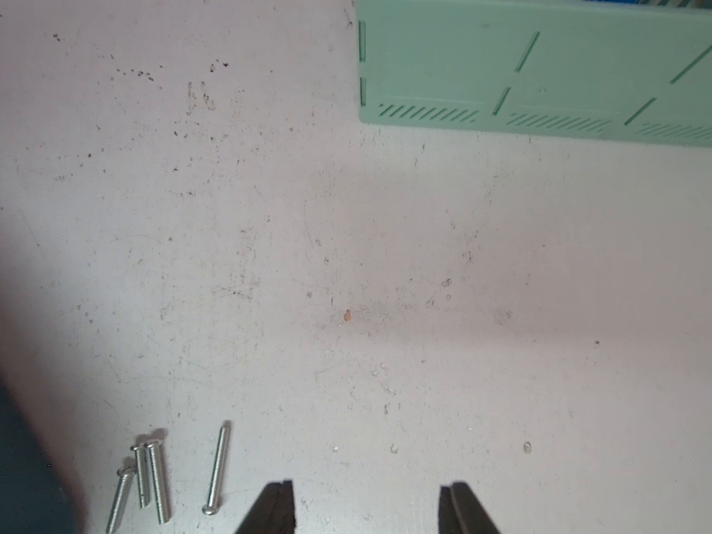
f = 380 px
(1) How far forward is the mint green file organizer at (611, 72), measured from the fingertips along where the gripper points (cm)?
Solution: 16 cm
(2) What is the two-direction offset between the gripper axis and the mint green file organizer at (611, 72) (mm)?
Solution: Right 120 mm; up 95 mm
